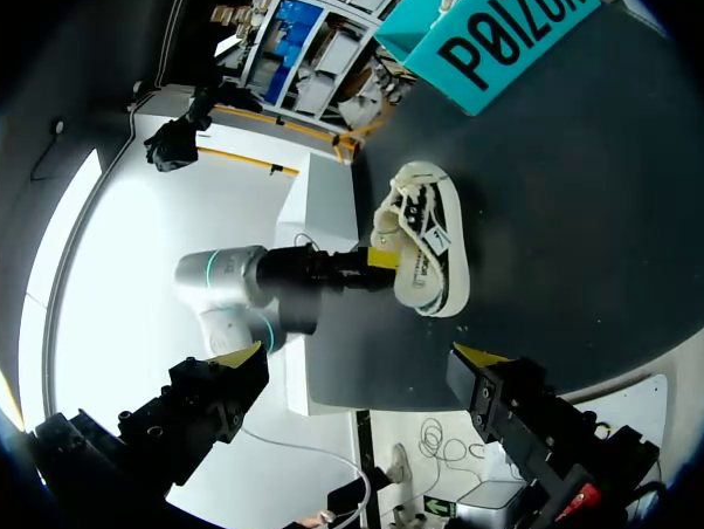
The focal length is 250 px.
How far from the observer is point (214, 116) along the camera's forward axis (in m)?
1.814

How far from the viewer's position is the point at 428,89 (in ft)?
1.427

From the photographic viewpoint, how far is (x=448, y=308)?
29.3 centimetres

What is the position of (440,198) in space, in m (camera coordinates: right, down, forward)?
(0.122, -0.092, 0.319)

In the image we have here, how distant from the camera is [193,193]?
161.6 centimetres

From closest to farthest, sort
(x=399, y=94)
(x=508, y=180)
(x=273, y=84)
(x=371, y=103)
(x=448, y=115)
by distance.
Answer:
(x=508, y=180) < (x=448, y=115) < (x=399, y=94) < (x=273, y=84) < (x=371, y=103)

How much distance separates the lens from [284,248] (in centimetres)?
33.4

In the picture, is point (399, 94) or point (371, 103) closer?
point (399, 94)

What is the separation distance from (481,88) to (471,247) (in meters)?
0.251

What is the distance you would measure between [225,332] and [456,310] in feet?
1.134

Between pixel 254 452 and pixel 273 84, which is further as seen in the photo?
pixel 273 84

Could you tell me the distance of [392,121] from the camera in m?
0.558

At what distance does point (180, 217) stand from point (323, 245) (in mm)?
1561

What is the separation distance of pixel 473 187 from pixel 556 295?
196mm

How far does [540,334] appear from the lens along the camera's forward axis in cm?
20.1

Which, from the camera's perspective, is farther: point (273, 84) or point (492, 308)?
point (273, 84)

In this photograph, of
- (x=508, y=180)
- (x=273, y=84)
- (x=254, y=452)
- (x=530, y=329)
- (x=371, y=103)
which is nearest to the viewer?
(x=530, y=329)

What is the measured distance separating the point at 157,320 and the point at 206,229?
0.752 metres

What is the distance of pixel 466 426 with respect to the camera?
3.052 ft

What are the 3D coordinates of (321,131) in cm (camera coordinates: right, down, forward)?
(-31.0, -129.0, 215.2)

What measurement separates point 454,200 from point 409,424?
1458mm

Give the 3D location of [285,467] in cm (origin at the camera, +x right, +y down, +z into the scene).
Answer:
(-46.5, 138.6, 122.1)

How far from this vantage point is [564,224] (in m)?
0.192
